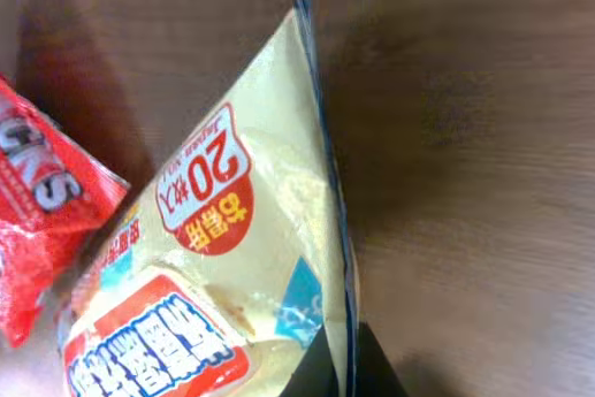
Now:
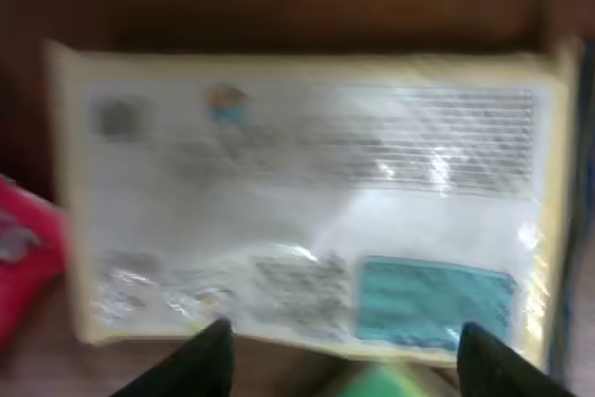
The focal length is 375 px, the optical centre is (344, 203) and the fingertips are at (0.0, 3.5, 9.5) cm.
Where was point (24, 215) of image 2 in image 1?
[67, 160]
